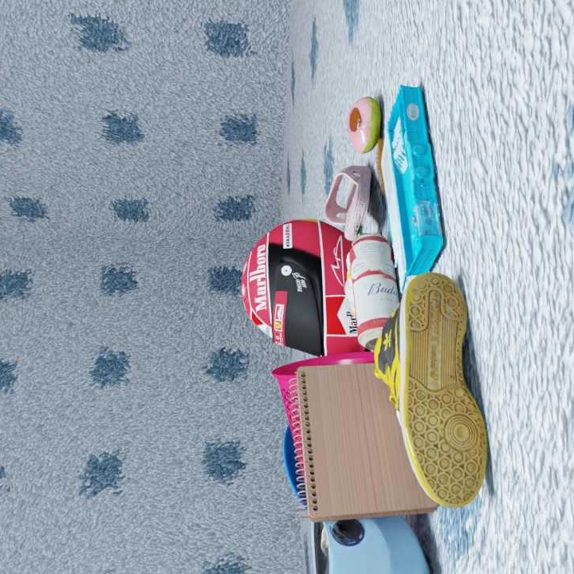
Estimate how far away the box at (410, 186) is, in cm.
94.5
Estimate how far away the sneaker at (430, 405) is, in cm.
77.1
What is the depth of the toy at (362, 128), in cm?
118.9
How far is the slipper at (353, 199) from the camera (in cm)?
122.6
